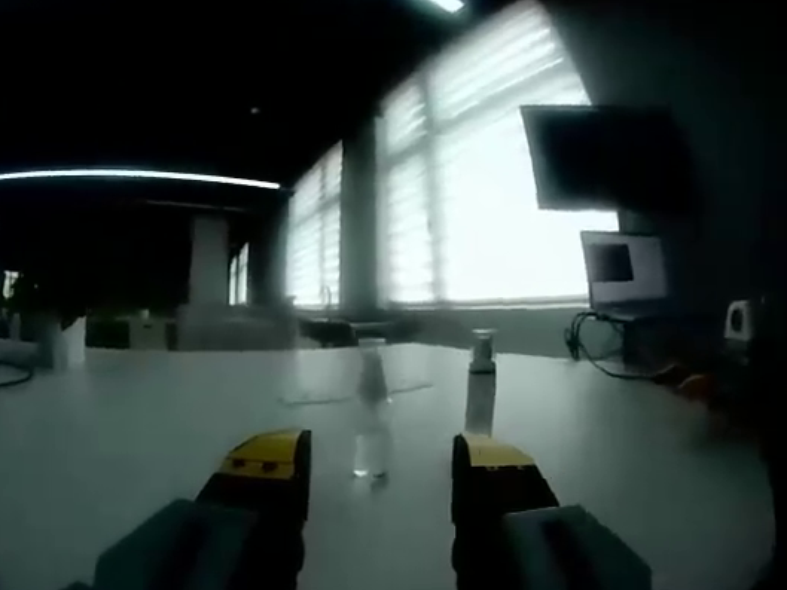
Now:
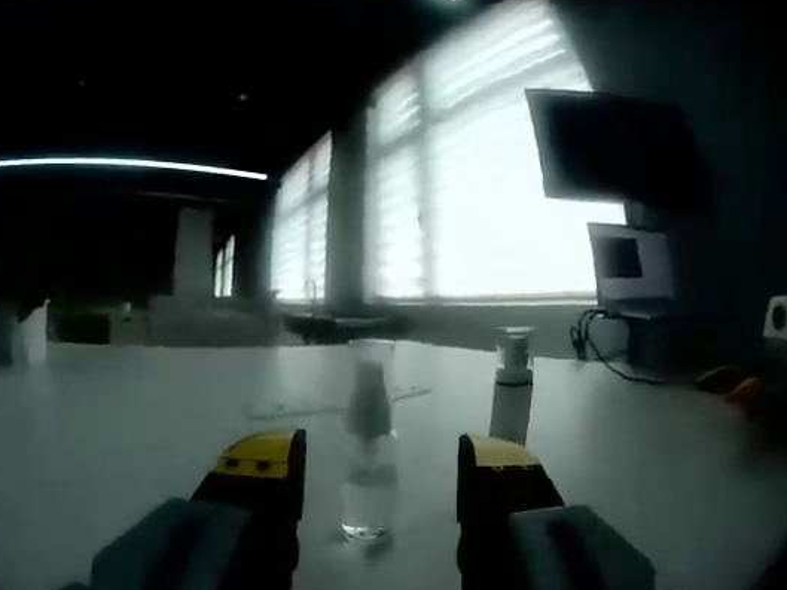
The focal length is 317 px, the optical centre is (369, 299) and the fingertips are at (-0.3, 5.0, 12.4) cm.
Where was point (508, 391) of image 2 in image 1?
[477, 381]
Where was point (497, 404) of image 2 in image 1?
[470, 395]
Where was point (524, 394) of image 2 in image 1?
[489, 384]
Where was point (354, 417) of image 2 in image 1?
[360, 414]
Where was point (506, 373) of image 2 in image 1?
[476, 366]
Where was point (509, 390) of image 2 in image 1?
[478, 380]
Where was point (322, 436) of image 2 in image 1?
[328, 435]
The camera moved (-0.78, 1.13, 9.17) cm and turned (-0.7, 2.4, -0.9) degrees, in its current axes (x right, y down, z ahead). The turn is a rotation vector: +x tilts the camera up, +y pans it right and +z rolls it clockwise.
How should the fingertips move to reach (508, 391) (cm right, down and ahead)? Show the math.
In image 1: (477, 381)
Lens distortion: too large to triangulate
Estimated depth ≈ 21.3 cm
Right of the camera ≈ 10.4 cm
Down from the camera ≈ 6.9 cm
From the fingertips = (right, down, depth) - fingertips = (10.4, 6.9, 21.3) - (-0.3, 5.0, 12.4) = (10.7, 1.9, 8.9) cm
If I closed now, would that point be between the fingertips? no
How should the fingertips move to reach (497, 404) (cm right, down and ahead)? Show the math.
In image 1: (470, 395)
Lens distortion: too large to triangulate
Estimated depth ≈ 22.0 cm
Right of the camera ≈ 9.9 cm
Down from the camera ≈ 8.1 cm
From the fingertips = (right, down, depth) - fingertips = (9.9, 8.1, 22.0) - (-0.3, 5.0, 12.4) = (10.2, 3.1, 9.6) cm
If I closed now, would that point be between the fingertips? no
